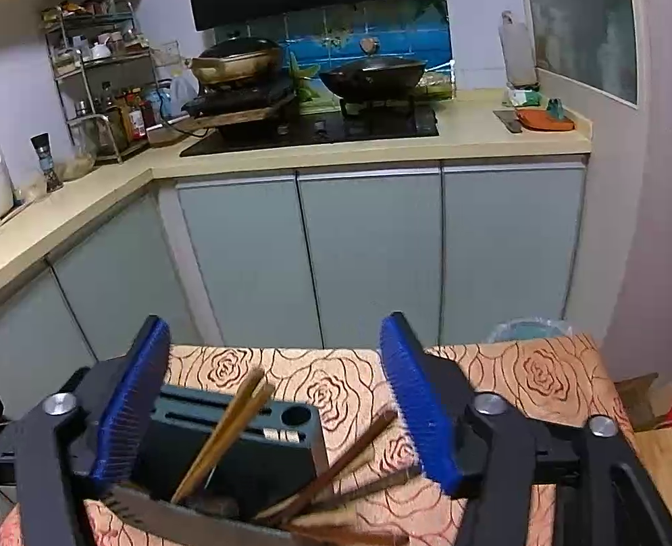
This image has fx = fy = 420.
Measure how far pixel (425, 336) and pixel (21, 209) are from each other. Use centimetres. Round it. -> roughly 125 centimeters
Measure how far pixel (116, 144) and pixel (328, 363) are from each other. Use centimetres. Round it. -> roughly 109 centimeters
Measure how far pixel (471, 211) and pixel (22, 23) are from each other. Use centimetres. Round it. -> roughly 148 centimeters
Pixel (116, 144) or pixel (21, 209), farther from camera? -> pixel (116, 144)
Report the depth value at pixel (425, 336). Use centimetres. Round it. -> roughly 124 centimeters
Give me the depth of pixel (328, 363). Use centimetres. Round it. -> roughly 52 centimeters
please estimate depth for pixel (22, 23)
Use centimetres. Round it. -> roughly 86 centimeters
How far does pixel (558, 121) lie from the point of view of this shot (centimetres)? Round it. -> roughly 91 centimeters
